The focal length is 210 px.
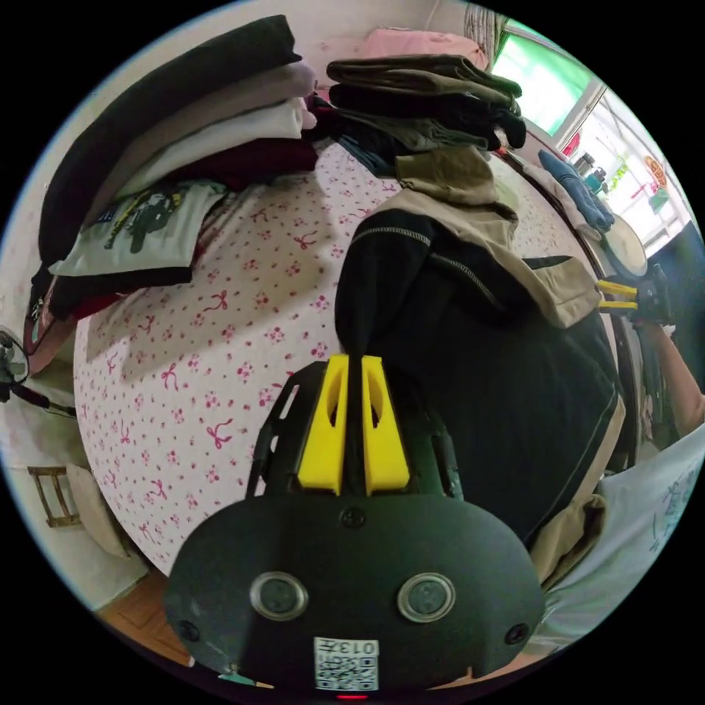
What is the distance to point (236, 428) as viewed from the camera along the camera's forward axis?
177mm

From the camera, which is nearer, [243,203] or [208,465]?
[208,465]

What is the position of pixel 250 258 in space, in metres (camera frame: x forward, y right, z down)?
(0.218, -0.131, -0.122)

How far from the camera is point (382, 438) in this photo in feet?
0.24

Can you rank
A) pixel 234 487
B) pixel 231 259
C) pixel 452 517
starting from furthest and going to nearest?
1. pixel 231 259
2. pixel 234 487
3. pixel 452 517

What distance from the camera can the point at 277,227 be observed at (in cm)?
23.4

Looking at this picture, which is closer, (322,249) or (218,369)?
(218,369)

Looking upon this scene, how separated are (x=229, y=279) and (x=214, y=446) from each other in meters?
0.19

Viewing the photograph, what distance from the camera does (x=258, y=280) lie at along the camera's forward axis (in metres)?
0.21

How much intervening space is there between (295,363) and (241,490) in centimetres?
14.3

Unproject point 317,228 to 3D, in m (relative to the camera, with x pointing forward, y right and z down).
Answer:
(0.240, -0.051, -0.171)

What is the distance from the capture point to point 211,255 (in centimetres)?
21.4

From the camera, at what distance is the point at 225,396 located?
182mm

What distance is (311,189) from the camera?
25.7 centimetres

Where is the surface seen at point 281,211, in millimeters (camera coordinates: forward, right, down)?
(240, -107, -207)

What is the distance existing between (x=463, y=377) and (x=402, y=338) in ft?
0.26

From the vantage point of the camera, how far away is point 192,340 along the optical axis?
190mm

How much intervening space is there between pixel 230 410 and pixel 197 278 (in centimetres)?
17.2

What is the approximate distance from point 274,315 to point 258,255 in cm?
8.8

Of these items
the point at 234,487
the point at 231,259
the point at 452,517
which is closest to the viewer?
the point at 452,517

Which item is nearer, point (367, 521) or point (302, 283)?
point (367, 521)

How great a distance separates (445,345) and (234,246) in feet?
0.94

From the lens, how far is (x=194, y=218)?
153 mm
